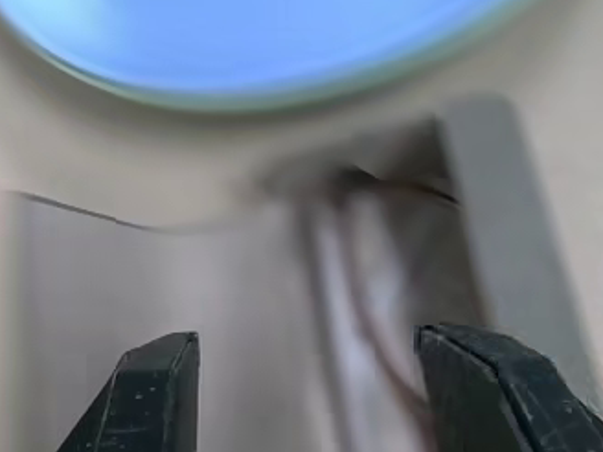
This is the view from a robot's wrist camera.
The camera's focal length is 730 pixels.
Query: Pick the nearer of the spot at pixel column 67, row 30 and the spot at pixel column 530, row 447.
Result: the spot at pixel column 530, row 447
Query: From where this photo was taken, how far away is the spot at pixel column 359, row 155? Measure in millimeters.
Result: 173 millimeters
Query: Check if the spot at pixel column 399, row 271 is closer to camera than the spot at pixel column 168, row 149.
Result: yep
